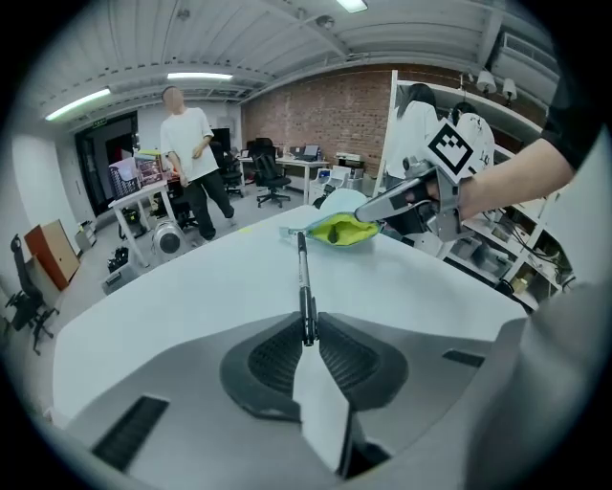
| estimated depth of the spot at (228, 288) | 18 cm. |
| which nearer the spot at (292, 120) or the spot at (414, 183) | The spot at (414, 183). |
| depth reading for the spot at (270, 206) | 242 cm. |
| depth at the spot at (383, 128) | 166 cm. |
